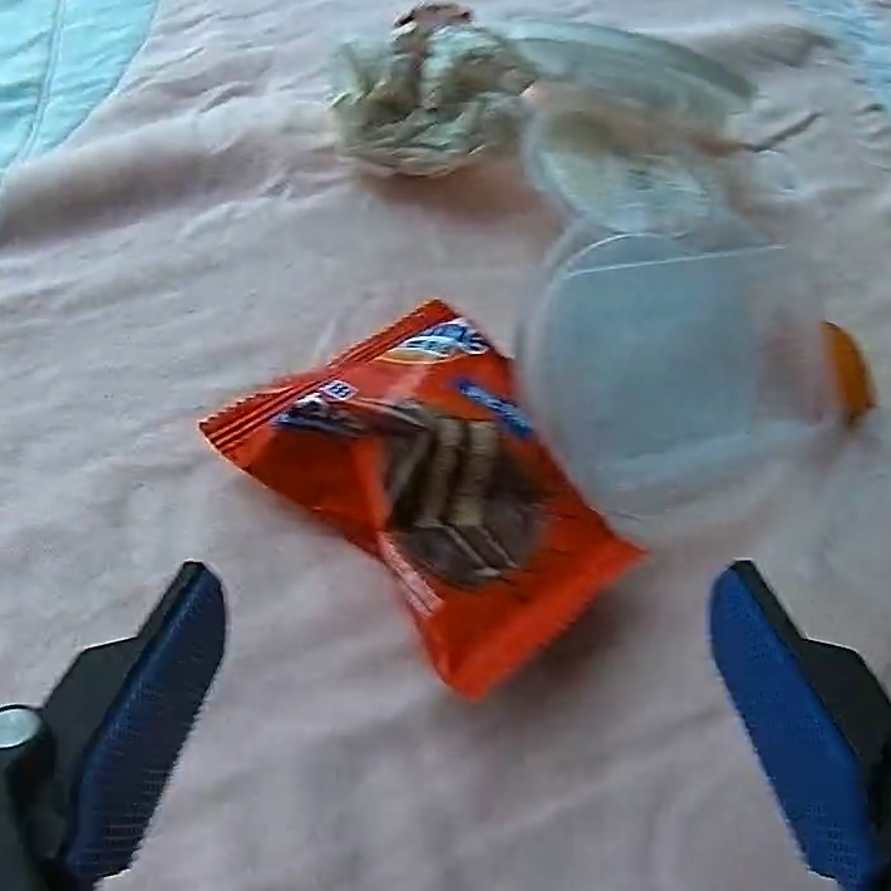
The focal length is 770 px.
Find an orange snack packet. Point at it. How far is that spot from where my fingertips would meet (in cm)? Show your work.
Where the fingertips would meet: pixel (459, 573), depth ≈ 13.1 cm
Orange snack packet: pixel (404, 444), depth ≈ 17.5 cm
Ahead = object depth − fingertip depth = 17.5 − 13.1 = 4.4 cm
Right of the fingertips ≈ -1.3 cm
Down from the fingertips ≈ -1.8 cm
Total distance = √(ahead² + right² + down²) = √(4.4² + (-1.3)² + (-1.8)²) = 4.9 cm
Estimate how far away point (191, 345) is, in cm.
21.0
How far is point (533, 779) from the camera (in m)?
0.168
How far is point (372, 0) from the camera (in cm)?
31.2
